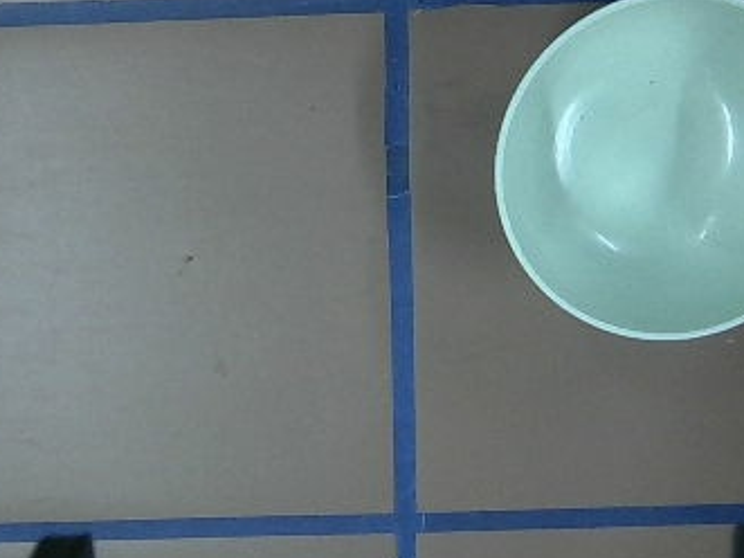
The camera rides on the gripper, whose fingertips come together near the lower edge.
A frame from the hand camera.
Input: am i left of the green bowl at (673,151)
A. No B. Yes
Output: B
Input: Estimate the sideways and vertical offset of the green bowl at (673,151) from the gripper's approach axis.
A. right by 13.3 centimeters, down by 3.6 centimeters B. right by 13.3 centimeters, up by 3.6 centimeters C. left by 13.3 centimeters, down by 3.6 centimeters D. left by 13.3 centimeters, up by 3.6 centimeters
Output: B
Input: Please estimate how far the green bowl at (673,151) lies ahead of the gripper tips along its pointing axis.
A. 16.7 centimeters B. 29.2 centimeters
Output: B
